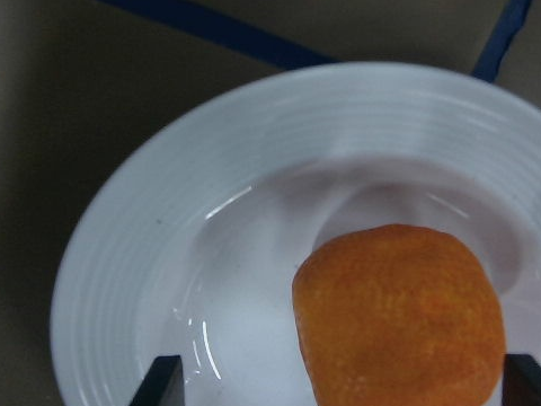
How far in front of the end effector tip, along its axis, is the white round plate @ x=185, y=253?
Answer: Roughly 2 cm ahead of the tips.
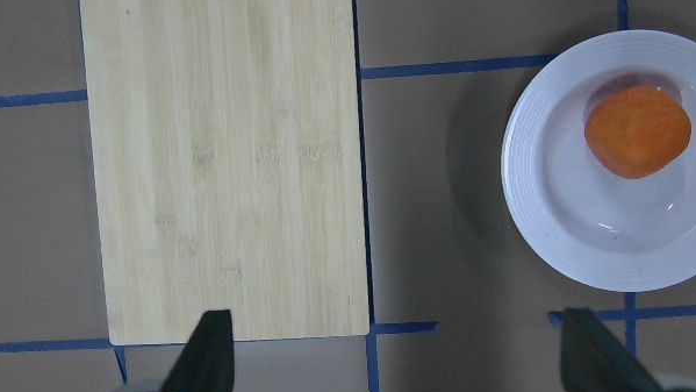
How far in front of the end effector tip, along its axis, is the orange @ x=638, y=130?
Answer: Roughly 26 cm ahead of the tips.
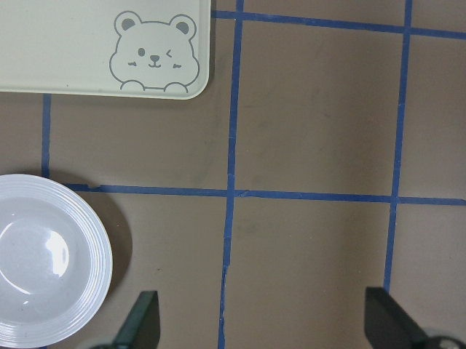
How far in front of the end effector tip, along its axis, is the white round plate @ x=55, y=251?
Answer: Roughly 28 cm ahead of the tips.
